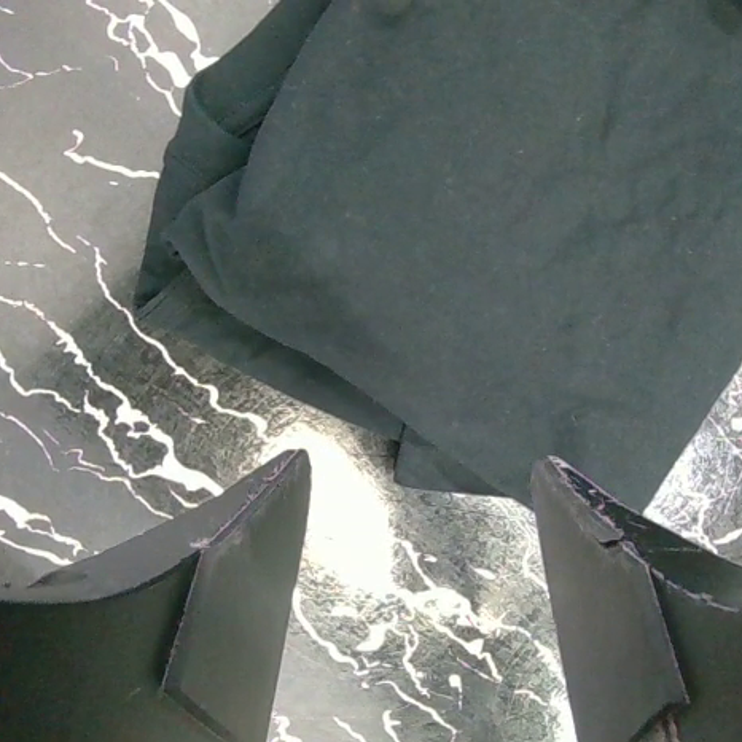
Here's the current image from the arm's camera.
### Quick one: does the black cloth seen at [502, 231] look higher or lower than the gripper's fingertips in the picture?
higher

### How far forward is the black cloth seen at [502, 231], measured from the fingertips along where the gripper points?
122 mm

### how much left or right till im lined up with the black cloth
right 30 mm

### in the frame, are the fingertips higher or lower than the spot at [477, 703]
higher

